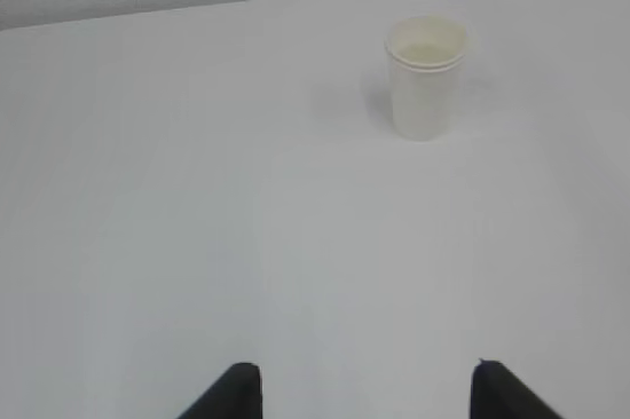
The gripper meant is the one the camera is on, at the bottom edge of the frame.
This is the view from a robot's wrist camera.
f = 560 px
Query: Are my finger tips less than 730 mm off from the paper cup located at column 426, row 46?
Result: Yep.
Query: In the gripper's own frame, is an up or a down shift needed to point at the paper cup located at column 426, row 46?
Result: Up.
